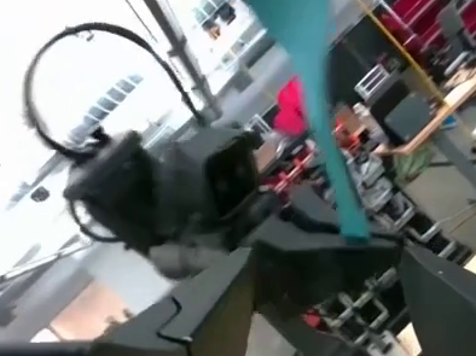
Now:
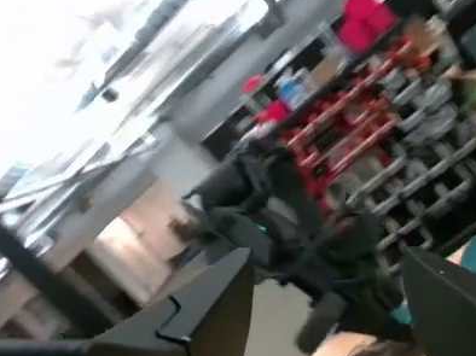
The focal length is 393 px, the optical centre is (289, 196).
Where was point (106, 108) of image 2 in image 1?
[35, 207]
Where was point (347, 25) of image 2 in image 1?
[281, 114]
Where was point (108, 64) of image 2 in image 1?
[40, 163]
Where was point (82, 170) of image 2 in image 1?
[6, 276]
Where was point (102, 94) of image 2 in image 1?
[31, 194]
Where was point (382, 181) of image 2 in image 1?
hidden
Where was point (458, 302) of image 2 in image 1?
on the gripper
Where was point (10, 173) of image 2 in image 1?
out of view
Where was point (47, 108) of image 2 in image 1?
out of view
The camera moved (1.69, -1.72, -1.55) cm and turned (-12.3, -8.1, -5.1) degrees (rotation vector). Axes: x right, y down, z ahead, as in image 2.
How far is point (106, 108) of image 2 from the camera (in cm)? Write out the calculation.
In image 1: (35, 207)
Lens distortion: small
Corrected for the turn = (35, 207) rotated by (12.3, 8.1, 5.1) degrees = (107, 105)
Disparity in y = 105 − 108 = -3 px, too small to triangulate
Depth by eye ≈ 415.4 cm
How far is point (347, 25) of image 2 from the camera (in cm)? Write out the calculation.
In image 1: (281, 114)
Lens distortion: small
Corrected for the turn = (281, 114) rotated by (12.3, 8.1, 5.1) degrees = (350, 21)
Disparity in y = 21 − 25 = -4 px, too small to triangulate
Depth by eye ≈ 202.8 cm
